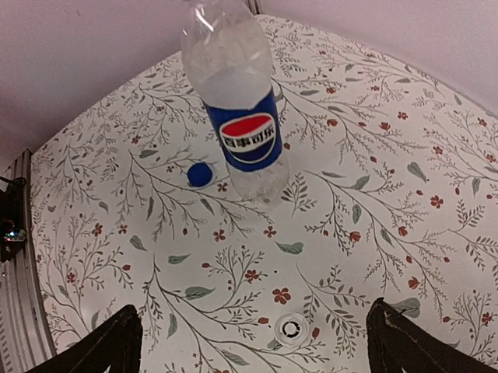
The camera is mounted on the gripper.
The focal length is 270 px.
Prompt: At a constant speed, which of the blue cap seen at (199, 174) or the Pepsi bottle seen at (226, 46) would the camera reach sooner if heading straight for it?
Response: the Pepsi bottle

Prompt: If the photo were read like a map with north at the top, which of the blue cap seen at (199, 174) or the Pepsi bottle seen at (226, 46) would be further north?
Response: the Pepsi bottle

